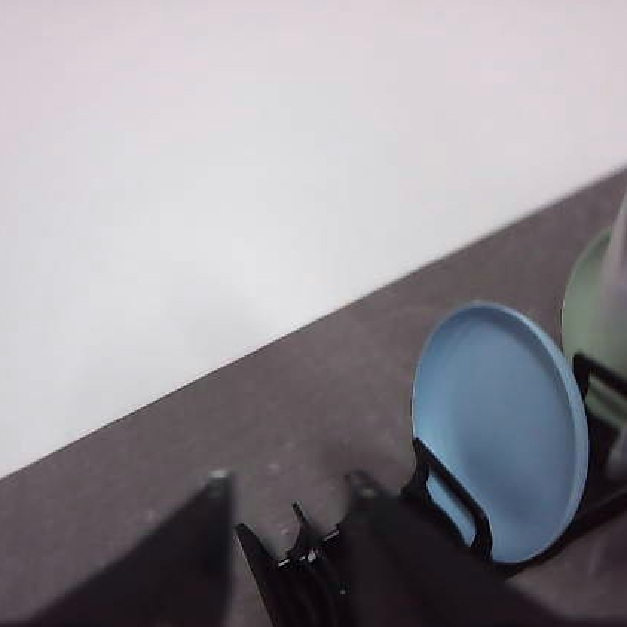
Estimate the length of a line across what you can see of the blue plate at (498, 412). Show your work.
True size: about 19.0 cm
Edge pixels: (443, 321), (569, 522)
Size in pixels = sqrt((569 - 443)^2 + (522 - 321)^2) = 237 px
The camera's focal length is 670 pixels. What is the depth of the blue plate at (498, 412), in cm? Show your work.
Distance = focal length * true size / size in pixels = 670 * 19.0 / 237 = 53.7 cm
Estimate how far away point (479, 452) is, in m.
0.569
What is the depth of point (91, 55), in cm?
67.2
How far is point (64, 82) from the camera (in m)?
0.676
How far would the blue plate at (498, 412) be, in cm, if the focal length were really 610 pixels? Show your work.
Distance = focal length * true size / size in pixels = 610 * 19.0 / 237 = 48.9 cm
